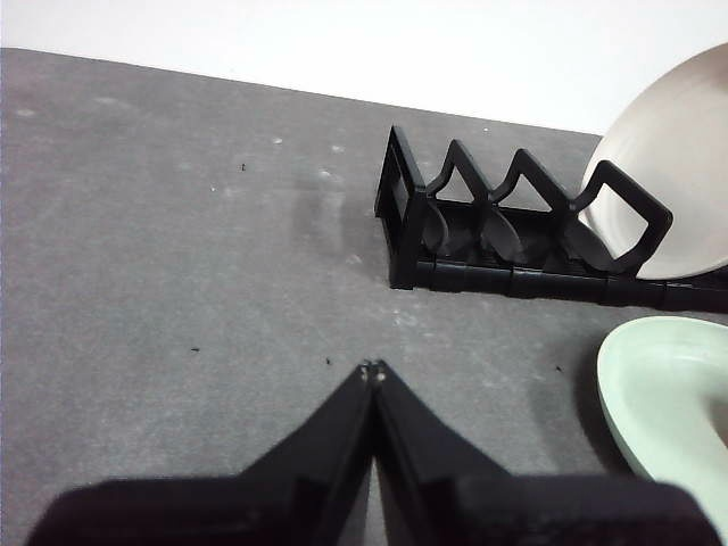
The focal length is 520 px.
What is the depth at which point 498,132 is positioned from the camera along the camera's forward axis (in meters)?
0.718

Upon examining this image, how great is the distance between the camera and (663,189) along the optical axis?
432mm

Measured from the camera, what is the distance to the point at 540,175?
397 mm

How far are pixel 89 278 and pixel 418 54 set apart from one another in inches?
21.29

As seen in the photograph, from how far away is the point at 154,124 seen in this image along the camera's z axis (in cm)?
51.5

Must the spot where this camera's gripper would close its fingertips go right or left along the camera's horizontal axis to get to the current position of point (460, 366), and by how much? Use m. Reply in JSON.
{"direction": "right", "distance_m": 0.053}

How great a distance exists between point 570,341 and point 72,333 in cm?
30.2

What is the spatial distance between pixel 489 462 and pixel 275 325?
0.779 feet

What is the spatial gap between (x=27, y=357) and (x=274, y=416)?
12.5 centimetres

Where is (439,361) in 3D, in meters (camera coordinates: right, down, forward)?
(0.040, 0.053, 0.310)

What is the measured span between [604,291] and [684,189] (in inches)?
4.48

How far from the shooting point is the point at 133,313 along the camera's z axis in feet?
0.962

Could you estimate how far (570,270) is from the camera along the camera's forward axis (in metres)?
0.400

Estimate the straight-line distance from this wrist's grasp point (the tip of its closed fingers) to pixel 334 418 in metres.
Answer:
0.036

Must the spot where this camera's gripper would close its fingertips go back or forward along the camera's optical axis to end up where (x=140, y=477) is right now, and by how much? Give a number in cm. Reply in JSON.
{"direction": "forward", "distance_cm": 8.3}

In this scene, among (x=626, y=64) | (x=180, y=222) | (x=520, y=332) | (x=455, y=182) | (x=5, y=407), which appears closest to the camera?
(x=5, y=407)

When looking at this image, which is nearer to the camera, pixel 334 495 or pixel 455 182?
pixel 334 495

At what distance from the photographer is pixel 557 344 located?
345 millimetres

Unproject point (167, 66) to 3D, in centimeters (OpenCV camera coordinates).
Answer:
(-26.5, -26.9, 67.4)

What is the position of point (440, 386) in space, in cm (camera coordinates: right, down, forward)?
(3.9, 6.4, 29.3)

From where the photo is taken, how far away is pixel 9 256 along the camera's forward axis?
0.314 metres

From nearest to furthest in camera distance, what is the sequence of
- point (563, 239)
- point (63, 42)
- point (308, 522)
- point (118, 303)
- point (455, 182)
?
point (308, 522)
point (118, 303)
point (563, 239)
point (455, 182)
point (63, 42)

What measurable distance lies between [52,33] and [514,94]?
1.999ft

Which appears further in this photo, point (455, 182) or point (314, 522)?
point (455, 182)

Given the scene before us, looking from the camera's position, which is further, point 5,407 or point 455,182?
point 455,182

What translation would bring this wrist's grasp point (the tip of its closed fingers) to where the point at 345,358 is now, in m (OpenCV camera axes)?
(-0.016, 0.022, 0.163)

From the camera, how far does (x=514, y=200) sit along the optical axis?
0.531 meters
